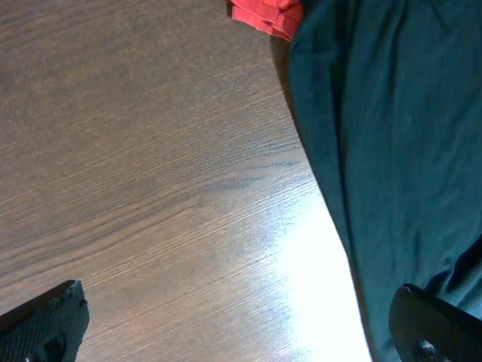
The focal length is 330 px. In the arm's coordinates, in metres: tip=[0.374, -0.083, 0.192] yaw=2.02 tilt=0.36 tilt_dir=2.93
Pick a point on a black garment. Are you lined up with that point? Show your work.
Black garment: at (445, 224)
Spot straight below the gripper: (187, 187)
Offset right in the image ≈ 0.264 m
Offset up in the image ≈ -0.045 m
Image right, in the arm's axes = (cos(yaw), sin(yaw)) = (cos(2.02), sin(2.02)) = (-0.434, 0.901)
Image up, in the arm's axes = (-sin(yaw), cos(yaw)) = (-0.901, -0.434)
Move = offset right × image right + offset up × image up = 0.264 × (-0.434, 0.901) + (-0.045) × (-0.901, -0.434) = (-0.074, 0.257) m
Goal = tip + move = (0.374, -0.083) + (-0.074, 0.257) = (0.300, 0.174) m
Length of the move = √((-0.074)² + 0.257²) = 0.267 m
Lined up (within 0.02 m)? 0.267 ≥ 0.02, so no
